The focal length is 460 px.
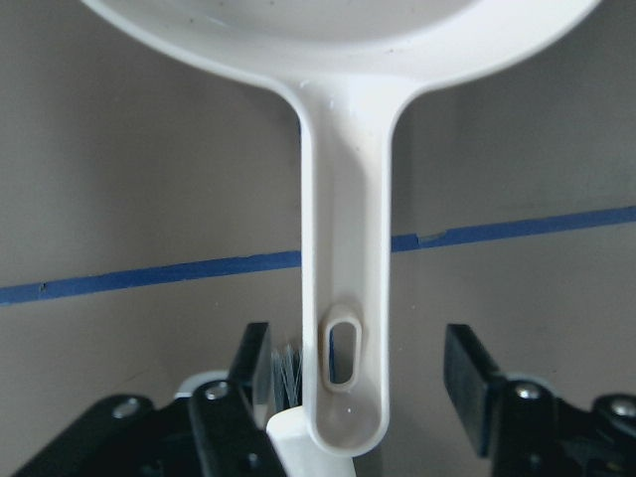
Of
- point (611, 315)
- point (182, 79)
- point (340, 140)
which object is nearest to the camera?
point (340, 140)

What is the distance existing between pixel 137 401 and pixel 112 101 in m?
0.146

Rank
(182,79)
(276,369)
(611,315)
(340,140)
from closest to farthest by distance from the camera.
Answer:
(340,140)
(182,79)
(276,369)
(611,315)

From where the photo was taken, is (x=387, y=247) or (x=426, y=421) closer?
(x=387, y=247)

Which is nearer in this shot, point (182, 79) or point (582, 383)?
point (182, 79)

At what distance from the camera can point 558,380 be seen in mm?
290

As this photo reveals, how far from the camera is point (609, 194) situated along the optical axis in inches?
9.91

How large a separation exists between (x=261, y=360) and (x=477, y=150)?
6.34 inches

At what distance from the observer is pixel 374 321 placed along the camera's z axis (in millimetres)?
174

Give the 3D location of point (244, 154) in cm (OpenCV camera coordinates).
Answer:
(-3.6, -3.9, 21.5)

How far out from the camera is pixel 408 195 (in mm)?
235

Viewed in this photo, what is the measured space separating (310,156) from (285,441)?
0.155 meters

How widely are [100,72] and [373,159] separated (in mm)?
123

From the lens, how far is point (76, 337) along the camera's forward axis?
0.763ft

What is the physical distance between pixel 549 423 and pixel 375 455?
0.704ft

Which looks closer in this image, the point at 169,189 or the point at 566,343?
the point at 169,189

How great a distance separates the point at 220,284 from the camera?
235 mm

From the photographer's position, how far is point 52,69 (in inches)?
7.49

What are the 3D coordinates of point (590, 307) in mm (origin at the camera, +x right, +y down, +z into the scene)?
(161, 42, 275)

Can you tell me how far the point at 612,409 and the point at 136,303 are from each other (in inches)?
8.09

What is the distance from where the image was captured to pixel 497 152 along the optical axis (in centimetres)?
23.4

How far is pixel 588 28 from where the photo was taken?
22.1 centimetres

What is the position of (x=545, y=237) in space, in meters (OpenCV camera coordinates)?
(0.123, 0.000, 0.255)
